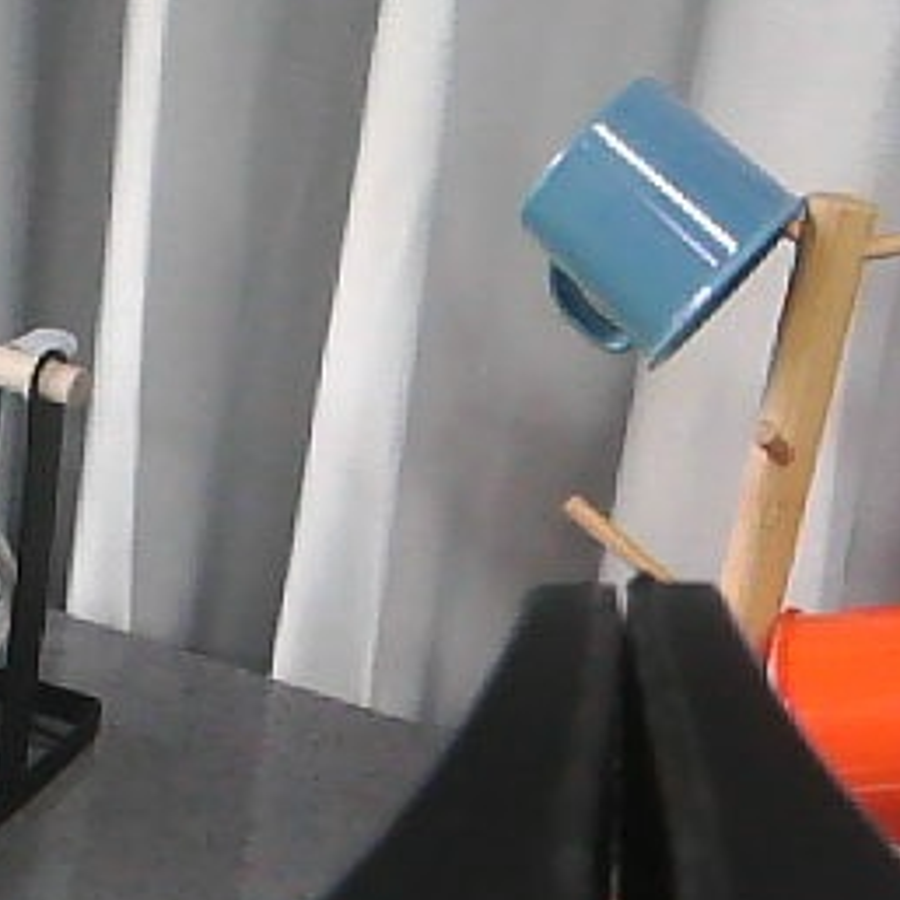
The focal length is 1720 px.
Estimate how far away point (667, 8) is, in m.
0.680
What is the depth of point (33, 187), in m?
0.751
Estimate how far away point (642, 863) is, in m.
0.094
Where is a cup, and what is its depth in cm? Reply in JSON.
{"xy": [653, 218], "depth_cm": 53.0}
